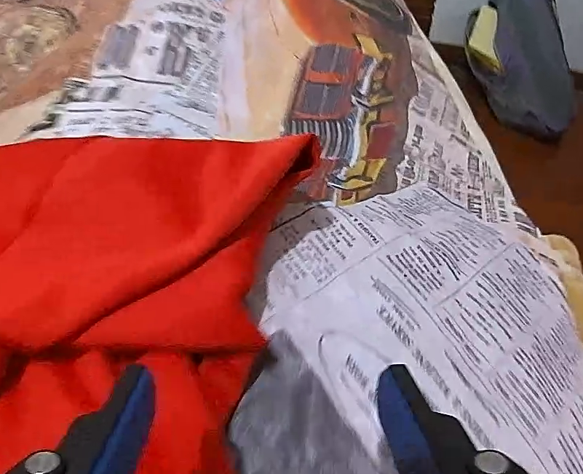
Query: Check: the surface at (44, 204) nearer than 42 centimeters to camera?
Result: Yes
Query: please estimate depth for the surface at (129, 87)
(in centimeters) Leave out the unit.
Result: 35.2
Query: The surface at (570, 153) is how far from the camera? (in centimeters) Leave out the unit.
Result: 118.4
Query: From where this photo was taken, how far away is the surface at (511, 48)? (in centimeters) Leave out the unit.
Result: 110.3
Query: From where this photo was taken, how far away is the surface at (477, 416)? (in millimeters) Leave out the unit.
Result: 188
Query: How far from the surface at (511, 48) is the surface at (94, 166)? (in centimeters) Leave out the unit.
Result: 125.7
